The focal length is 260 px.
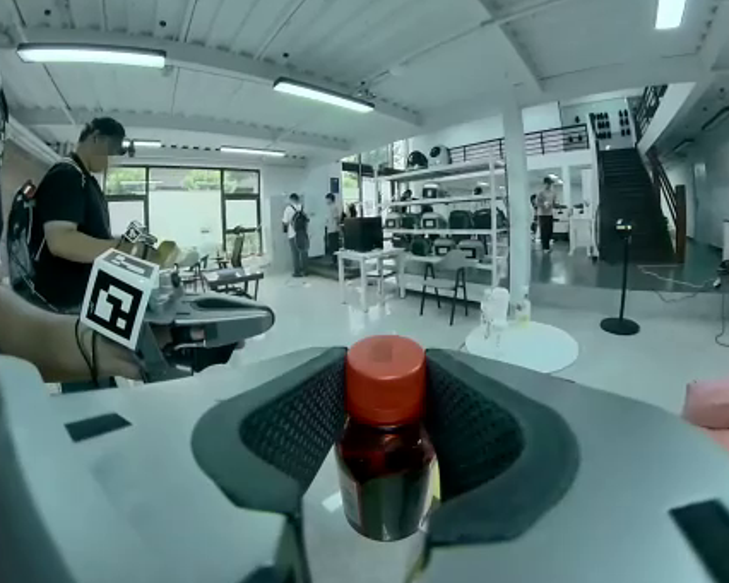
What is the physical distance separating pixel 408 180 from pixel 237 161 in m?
3.586

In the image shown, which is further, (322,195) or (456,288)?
(322,195)

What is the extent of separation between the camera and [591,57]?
1383 millimetres

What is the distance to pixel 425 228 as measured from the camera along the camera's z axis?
140.89 inches

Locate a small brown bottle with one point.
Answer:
(389, 460)

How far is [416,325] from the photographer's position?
301.1 cm

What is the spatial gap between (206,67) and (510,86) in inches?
140.72

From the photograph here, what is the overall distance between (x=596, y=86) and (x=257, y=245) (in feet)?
20.770

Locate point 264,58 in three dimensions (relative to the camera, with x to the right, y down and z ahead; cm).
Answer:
(-109.2, -226.9, 187.7)

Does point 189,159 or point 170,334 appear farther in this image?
point 189,159

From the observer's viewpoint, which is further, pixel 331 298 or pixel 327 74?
pixel 331 298

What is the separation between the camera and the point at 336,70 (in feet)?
7.273

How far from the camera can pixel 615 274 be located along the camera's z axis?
2758 mm

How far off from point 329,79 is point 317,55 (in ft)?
1.749

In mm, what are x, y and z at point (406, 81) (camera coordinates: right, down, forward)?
(483, -2513, 2435)

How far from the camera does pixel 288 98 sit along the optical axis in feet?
9.260

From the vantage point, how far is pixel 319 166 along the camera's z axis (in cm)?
495.3

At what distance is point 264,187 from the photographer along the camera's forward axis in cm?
490.9
